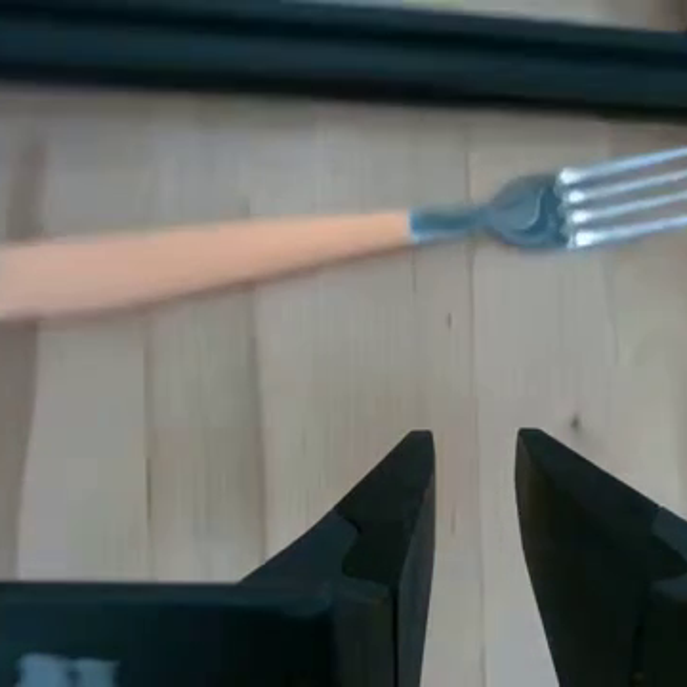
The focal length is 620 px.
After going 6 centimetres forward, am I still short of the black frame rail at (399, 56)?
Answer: Yes
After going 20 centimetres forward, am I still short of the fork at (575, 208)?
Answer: No
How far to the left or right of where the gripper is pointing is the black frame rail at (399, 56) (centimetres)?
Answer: Left 1.3 centimetres
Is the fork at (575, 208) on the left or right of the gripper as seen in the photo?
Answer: Right
